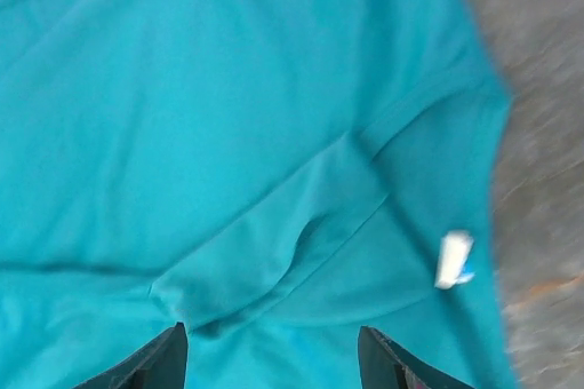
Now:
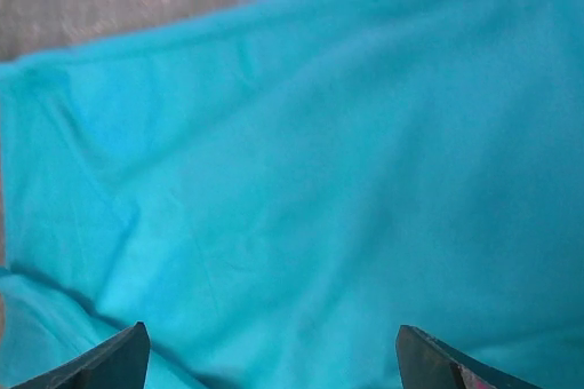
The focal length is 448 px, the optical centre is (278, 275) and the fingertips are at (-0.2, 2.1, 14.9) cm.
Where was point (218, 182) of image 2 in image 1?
[29, 110]
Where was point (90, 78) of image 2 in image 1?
out of view
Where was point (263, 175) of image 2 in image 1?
[61, 93]
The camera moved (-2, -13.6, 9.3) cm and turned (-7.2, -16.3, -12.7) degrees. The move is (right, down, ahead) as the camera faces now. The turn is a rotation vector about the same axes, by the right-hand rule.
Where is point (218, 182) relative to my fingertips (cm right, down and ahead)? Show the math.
Same point in image 1: (29, 110)
Lens distortion: small
Corrected for the turn = (29, 110) rotated by (7.2, 16.3, 12.7) degrees = (211, 27)
Disparity in y = 27 - 182 = -155 px
Pixels from centre = 27 - 275 = -248 px
Depth = (focal length * move down - pixels from centre * move ahead) / disparity = (448 * (-13.6) - (-248) * 9.3) / (-155) = (-6092.8 - (-2306.4)) / (-155) = -3786.4 / (-155) = 24.4 cm
Right of the camera = (x - centre x) * depth / focal length = (218 - 278) * 24.4 / 448 = -3.3 cm
Down from the camera = (y - centre y) * depth / focal length = (182 - 275) * 24.4 / 448 = -5.1 cm
Offset = (right, down, depth) - fingertips = (-3.3, -5.1, 24.4) - (-0.2, 2.1, 14.9) = (-3.1, -7.2, 9.5) cm
Between the fingers? no
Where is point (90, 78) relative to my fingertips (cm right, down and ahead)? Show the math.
Same point in image 1: out of view, so can't triangulate
Depth by eye ≈ 30.0 cm
Right of the camera ≈ -12.7 cm
Down from the camera ≈ -13.4 cm
Offset = (right, down, depth) - fingertips = (-12.7, -13.4, 30.0) - (-0.2, 2.1, 14.9) = (-12.5, -15.5, 15.1) cm
Between the fingers? no
